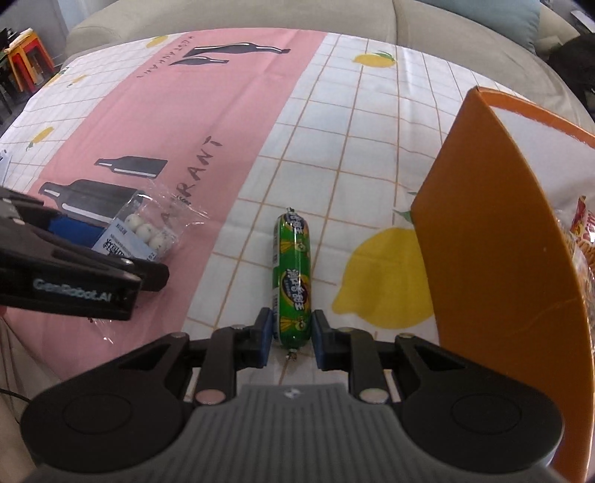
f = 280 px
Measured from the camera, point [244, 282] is 182 mm away.
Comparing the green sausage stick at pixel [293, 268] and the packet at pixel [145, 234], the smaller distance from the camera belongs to the green sausage stick.
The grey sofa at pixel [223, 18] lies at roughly 439 mm from the camera.
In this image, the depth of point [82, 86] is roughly 345 mm.
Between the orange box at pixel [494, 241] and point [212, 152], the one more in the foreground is the orange box at pixel [494, 241].
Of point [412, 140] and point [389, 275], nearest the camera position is point [389, 275].
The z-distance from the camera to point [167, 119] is 263 mm.
